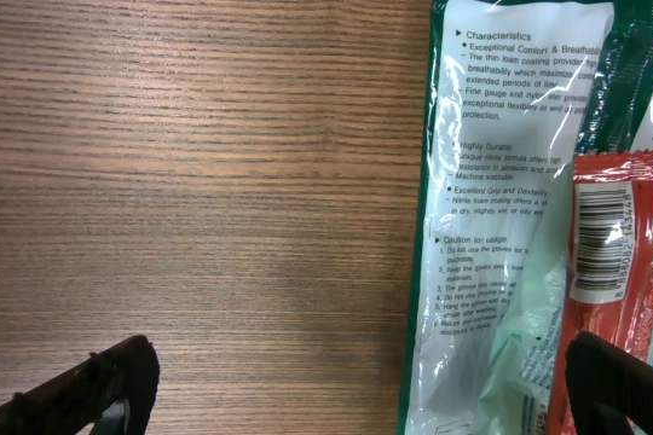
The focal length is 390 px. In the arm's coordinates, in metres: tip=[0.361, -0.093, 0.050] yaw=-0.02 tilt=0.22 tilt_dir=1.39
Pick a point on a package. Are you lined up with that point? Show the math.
Package: at (513, 62)
Going straight down, the gripper lands at: (355, 268)
Error right in the image ≈ 0.050 m
Error up in the image ≈ 0.075 m
Image right, in the arm's axes = (cos(yaw), sin(yaw)) = (cos(-0.02), sin(-0.02)) = (1.000, -0.020)
Image up, in the arm's axes = (-sin(yaw), cos(yaw)) = (0.020, 1.000)
Move = error right × image right + error up × image up = 0.050 × (1.000, -0.020) + 0.075 × (0.020, 1.000) = (0.052, 0.074) m
New position = tip + move = (0.361, -0.093) + (0.052, 0.074) = (0.413, -0.019) m
Distance to move = √(0.052² + 0.074²) = 0.090 m
Lined up (within 0.02 m)? 0.090 ≥ 0.02, so no
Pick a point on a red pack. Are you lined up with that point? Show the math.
Red pack: at (623, 210)
Going straight down, the gripper lands at: (355, 268)
Error right in the image ≈ 0.066 m
Error up in the image ≈ 0.034 m
Image right, in the arm's axes = (cos(yaw), sin(yaw)) = (cos(-0.02), sin(-0.02)) = (1.000, -0.020)
Image up, in the arm's axes = (-sin(yaw), cos(yaw)) = (0.020, 1.000)
Move = error right × image right + error up × image up = 0.066 × (1.000, -0.020) + 0.034 × (0.020, 1.000) = (0.067, 0.033) m
New position = tip + move = (0.361, -0.093) + (0.067, 0.033) = (0.428, -0.060) m
Distance to move = √(0.067² + 0.033²) = 0.075 m
Lined up (within 0.02 m)? 0.075 ≥ 0.02, so no
